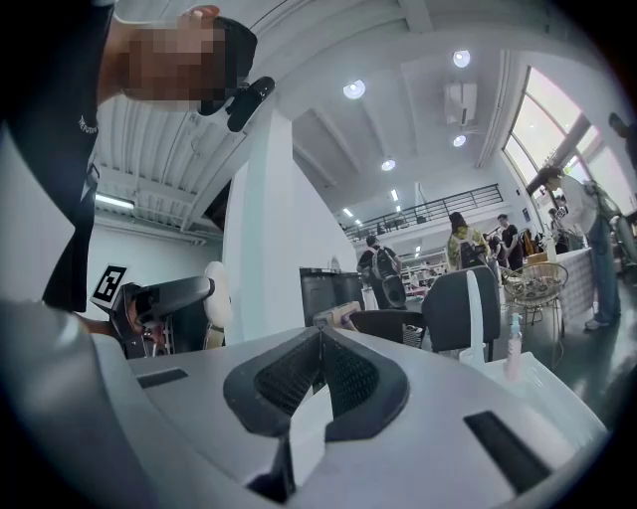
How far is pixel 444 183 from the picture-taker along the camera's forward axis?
182.97 inches

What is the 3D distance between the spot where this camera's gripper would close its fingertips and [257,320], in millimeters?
605

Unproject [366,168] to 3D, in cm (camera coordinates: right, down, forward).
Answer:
(203.1, -364.0, 579.9)

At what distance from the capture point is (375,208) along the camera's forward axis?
6.41m

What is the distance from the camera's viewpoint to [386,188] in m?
5.71

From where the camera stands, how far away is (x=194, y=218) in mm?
2397

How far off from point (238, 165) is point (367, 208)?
19.609 ft

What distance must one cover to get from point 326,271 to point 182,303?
1.18 metres

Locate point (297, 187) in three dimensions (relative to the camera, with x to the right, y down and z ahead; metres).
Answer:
(-0.413, -1.238, 2.671)

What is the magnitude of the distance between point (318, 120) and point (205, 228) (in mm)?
4527

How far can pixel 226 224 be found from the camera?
4.860ft

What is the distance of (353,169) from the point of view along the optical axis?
5.84 metres

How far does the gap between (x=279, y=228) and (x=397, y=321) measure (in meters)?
0.82

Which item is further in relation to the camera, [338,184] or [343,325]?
[338,184]

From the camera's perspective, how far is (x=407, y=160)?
16.762ft

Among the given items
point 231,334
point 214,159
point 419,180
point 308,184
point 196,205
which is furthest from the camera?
point 419,180

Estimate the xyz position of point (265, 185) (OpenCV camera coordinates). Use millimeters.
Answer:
(-283, -359, 730)

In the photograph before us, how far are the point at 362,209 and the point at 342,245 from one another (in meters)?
3.54

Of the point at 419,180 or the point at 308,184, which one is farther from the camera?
the point at 419,180

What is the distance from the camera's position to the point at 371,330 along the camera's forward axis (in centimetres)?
81.6

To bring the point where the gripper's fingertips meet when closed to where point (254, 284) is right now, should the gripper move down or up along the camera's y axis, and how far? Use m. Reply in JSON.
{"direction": "down", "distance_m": 0.088}

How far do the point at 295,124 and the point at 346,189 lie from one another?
3410 millimetres

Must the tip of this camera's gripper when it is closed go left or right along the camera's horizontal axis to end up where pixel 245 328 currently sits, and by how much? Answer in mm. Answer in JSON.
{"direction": "left", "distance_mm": 351}

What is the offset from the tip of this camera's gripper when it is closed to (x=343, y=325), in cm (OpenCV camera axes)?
(18.3, 46.4, 90.5)

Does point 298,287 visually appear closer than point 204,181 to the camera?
Yes

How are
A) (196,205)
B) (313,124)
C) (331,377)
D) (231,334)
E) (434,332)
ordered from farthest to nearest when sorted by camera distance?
(313,124)
(196,205)
(231,334)
(434,332)
(331,377)

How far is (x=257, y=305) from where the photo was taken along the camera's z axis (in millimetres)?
609
